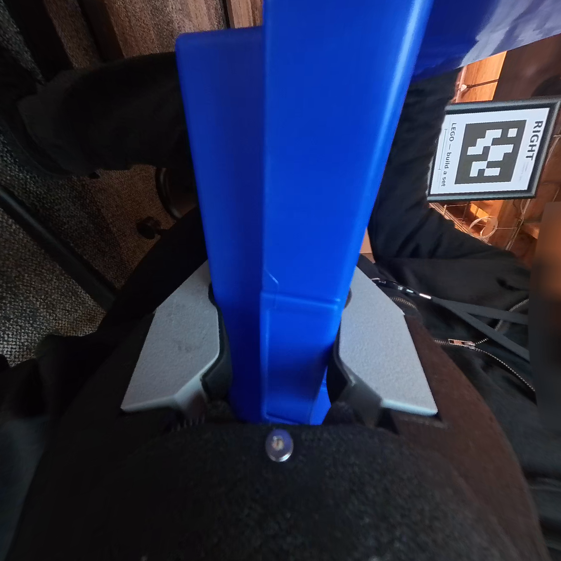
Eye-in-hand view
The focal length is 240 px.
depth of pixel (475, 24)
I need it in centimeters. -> about 7.0 centimeters
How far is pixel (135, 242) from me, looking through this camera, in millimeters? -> about 733 millimeters
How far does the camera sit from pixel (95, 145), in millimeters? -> about 386 millimeters
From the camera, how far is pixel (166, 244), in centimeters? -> about 31.5 centimeters
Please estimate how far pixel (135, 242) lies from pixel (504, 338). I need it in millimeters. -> about 866 millimeters
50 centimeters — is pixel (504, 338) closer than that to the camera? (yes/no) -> yes
